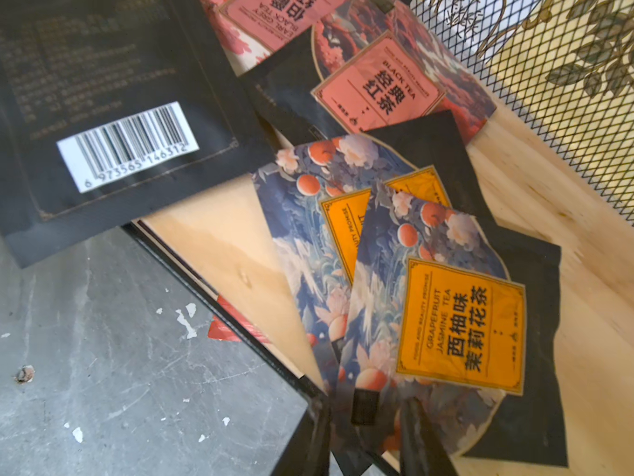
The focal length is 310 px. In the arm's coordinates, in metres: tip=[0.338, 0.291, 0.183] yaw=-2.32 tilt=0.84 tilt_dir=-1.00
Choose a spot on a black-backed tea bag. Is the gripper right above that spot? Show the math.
Black-backed tea bag: pixel (106, 114)
Where the gripper would land: (361, 415)
Gap right in the image: about -0.086 m
Gap up in the image: about 0.082 m
Image right, in the arm's axes = (cos(yaw), sin(yaw)) = (cos(-2.32), sin(-2.32)) = (-0.681, -0.732)
Image up, in the arm's axes = (-sin(yaw), cos(yaw)) = (0.732, -0.681)
Move = gap right * image right + gap up * image up = -0.086 * (-0.681, -0.732) + 0.082 * (0.732, -0.681) = (0.119, 0.007) m
New position = tip + move = (0.338, 0.291) + (0.119, 0.007) = (0.457, 0.298) m
Length of the move = sqrt(0.119^2 + 0.007^2) = 0.119 m
Lined up (within 0.02 m)? 0.119 >= 0.02, so no
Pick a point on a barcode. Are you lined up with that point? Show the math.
Barcode: pixel (106, 153)
Where the gripper would land: (361, 415)
Gap right in the image: about -0.084 m
Gap up in the image: about 0.070 m
Image right, in the arm's axes = (cos(yaw), sin(yaw)) = (cos(-2.32), sin(-2.32)) = (-0.681, -0.732)
Image up, in the arm's axes = (-sin(yaw), cos(yaw)) = (0.732, -0.681)
Move = gap right * image right + gap up * image up = -0.084 * (-0.681, -0.732) + 0.070 * (0.732, -0.681) = (0.108, 0.014) m
New position = tip + move = (0.338, 0.291) + (0.108, 0.014) = (0.446, 0.305) m
Length of the move = sqrt(0.108^2 + 0.014^2) = 0.109 m
Lined up (within 0.02 m)? 0.109 >= 0.02, so no
